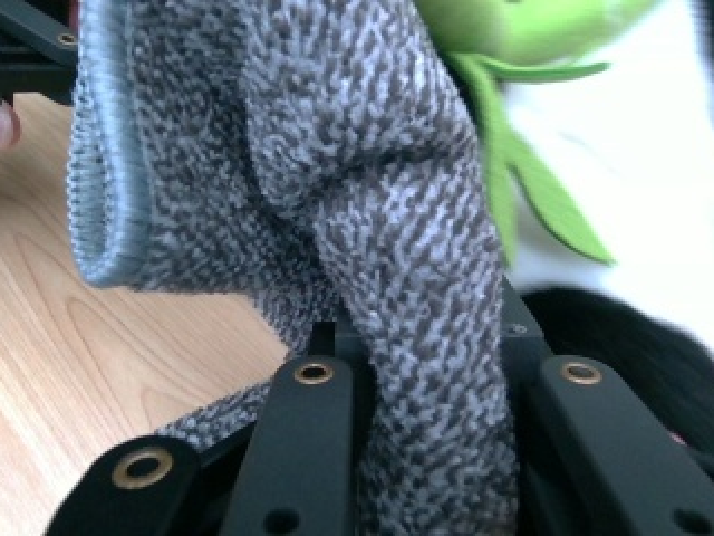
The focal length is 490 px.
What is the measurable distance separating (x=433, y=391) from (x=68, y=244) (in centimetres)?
21.8

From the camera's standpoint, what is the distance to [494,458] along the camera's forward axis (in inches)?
2.79

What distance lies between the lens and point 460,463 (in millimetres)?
70

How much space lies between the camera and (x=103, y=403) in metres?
0.198

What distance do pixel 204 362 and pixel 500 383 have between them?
0.151 meters

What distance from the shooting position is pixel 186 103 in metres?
0.087

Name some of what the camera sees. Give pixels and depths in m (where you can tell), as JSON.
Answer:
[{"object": "green leaf", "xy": [532, 168]}, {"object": "grey knitted sock", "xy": [353, 202], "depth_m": 0.074}]

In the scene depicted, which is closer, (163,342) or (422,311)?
(422,311)

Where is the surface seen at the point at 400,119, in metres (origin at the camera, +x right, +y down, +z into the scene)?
(0.006, -0.021, 0.069)

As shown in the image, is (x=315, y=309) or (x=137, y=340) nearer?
(x=315, y=309)

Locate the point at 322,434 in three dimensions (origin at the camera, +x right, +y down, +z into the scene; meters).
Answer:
(-0.004, 0.021, 0.061)

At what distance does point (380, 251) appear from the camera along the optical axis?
72mm

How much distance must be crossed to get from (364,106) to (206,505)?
0.190ft

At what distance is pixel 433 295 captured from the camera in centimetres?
7.2

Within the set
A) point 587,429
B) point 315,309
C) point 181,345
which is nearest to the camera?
point 587,429

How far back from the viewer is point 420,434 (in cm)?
7.1

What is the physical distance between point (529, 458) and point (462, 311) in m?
0.026

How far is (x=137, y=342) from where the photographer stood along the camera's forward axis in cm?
20.6
